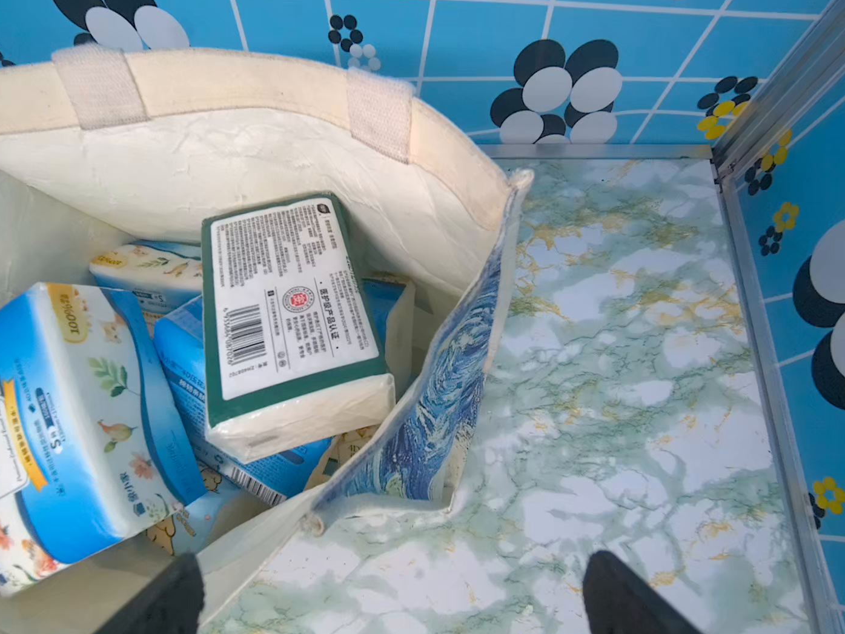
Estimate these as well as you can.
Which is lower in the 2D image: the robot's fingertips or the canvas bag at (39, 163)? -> the robot's fingertips
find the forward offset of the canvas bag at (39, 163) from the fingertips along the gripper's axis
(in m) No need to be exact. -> ~0.20 m
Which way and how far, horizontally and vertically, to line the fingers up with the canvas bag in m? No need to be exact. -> left: 0.21 m and up: 0.07 m
